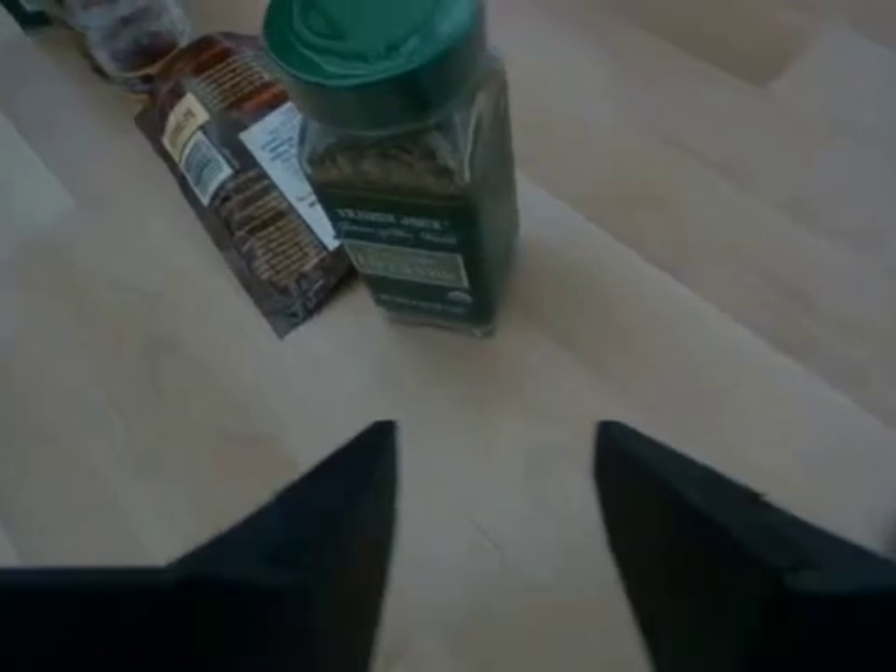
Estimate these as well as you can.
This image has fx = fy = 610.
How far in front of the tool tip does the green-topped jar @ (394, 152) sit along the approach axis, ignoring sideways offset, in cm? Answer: Approximately 4.0cm.
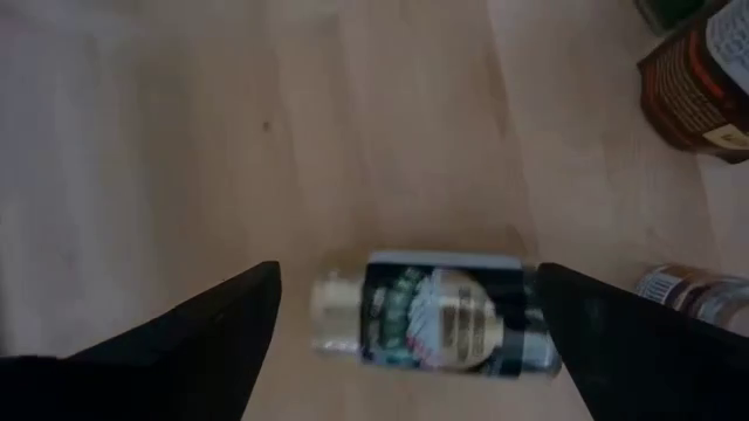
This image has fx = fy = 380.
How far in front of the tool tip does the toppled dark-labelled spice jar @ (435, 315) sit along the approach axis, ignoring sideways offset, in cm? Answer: Approximately 4.3cm.
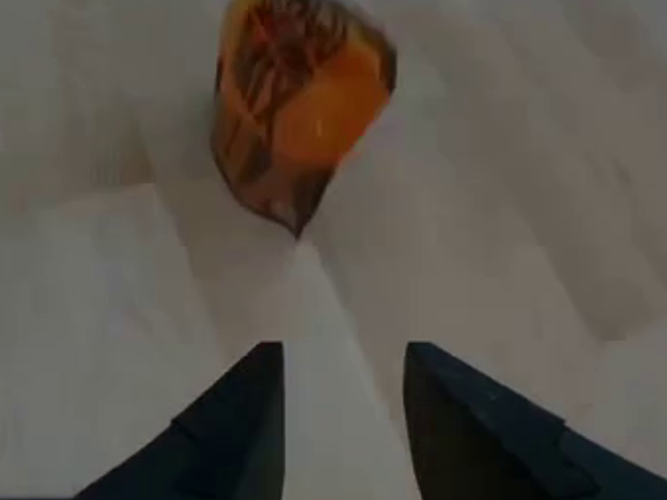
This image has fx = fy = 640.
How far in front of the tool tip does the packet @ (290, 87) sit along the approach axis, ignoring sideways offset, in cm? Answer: Approximately 7.9cm.
